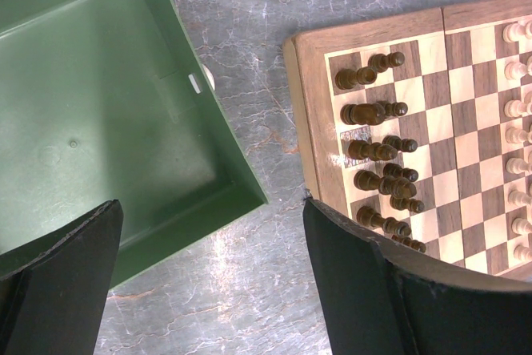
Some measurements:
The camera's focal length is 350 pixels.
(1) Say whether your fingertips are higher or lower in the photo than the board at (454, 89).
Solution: In the photo, the fingertips appear lower than the board at (454, 89).
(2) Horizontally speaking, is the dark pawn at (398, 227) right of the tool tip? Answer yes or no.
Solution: yes
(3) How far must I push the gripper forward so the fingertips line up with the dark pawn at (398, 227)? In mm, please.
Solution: Approximately 68 mm.
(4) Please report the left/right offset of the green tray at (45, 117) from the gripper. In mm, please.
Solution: About 121 mm left, I think.
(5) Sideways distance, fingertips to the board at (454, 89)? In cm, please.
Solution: 21.8 cm right, roughly.
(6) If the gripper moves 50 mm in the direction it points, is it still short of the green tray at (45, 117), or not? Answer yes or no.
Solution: yes
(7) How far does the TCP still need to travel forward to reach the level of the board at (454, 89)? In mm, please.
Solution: About 168 mm.
